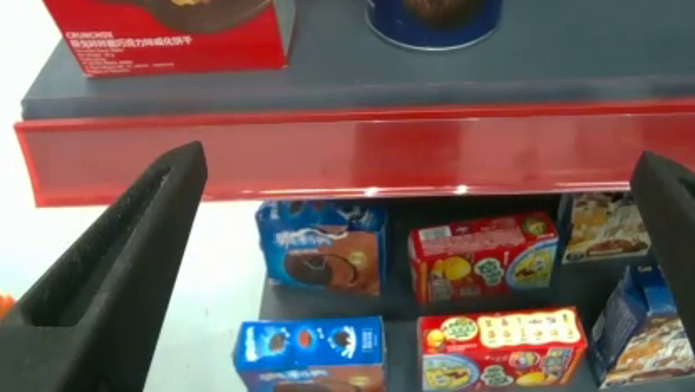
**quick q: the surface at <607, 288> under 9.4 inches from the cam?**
No

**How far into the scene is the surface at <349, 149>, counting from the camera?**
Roughly 9.6 inches

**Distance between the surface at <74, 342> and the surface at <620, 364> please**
Roughly 20.5 inches

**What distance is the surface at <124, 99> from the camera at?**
Roughly 10.0 inches

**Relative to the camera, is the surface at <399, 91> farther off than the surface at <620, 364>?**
No

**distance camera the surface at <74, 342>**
Roughly 3.1 inches

